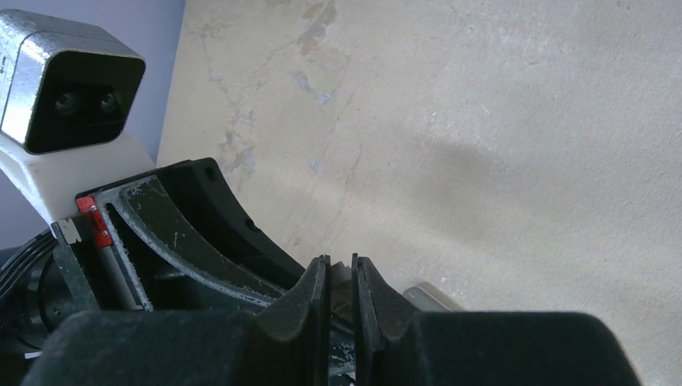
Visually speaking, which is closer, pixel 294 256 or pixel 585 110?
pixel 585 110

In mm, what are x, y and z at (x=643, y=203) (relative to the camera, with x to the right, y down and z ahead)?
(181, 3, 210)

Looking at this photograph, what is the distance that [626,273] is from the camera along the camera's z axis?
0.216 meters

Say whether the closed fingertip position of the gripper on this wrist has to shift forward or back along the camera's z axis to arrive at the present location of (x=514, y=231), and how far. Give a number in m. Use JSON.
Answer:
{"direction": "forward", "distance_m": 0.106}

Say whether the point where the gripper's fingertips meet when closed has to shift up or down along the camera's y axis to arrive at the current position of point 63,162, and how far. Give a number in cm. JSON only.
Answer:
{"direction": "up", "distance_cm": 3.9}

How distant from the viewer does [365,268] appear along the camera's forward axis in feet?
0.413

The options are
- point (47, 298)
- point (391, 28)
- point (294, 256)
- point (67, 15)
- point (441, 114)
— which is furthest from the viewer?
point (67, 15)

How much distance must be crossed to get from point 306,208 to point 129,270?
25.2cm

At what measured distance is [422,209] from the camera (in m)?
0.297

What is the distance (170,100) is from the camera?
0.547 metres

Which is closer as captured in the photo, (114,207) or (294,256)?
(114,207)

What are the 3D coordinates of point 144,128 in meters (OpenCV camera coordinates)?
(-0.327, -0.112, 0.558)

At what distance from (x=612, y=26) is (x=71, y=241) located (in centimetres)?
31.0

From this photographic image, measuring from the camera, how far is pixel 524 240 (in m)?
0.250

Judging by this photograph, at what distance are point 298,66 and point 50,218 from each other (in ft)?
0.998

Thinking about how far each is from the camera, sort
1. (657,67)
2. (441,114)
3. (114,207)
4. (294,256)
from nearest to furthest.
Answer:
(114,207) < (657,67) < (441,114) < (294,256)

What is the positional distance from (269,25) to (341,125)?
0.169 m

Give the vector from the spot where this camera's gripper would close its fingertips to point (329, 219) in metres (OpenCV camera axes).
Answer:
(-0.017, -0.004, 0.210)

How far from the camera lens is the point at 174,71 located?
540 mm

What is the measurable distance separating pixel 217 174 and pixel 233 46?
0.341 m

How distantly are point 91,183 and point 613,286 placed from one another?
0.290 m

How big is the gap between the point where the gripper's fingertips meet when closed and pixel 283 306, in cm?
6.1

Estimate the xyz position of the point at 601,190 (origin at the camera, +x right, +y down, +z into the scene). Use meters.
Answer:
(0.164, -0.004, 0.223)

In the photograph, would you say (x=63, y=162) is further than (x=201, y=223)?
No

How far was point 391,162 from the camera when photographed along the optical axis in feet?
1.033

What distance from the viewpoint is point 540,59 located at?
0.243m

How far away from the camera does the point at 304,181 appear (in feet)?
1.242
